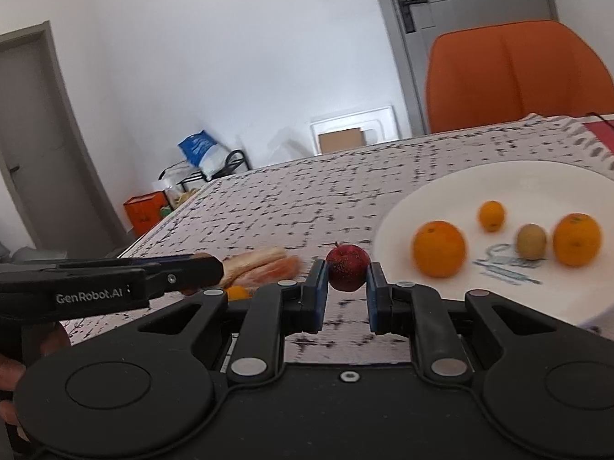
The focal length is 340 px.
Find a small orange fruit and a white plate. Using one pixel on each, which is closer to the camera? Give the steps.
Small orange fruit: at (437, 247), depth ≈ 22.8 cm
White plate: at (539, 193), depth ≈ 27.0 cm
Comparison: 22.8 < 27.0
Closer to the camera: small orange fruit
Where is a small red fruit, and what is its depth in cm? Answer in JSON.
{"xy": [349, 261], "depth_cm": 13.1}
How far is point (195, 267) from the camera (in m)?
0.170
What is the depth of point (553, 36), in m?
0.664
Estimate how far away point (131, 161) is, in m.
2.299
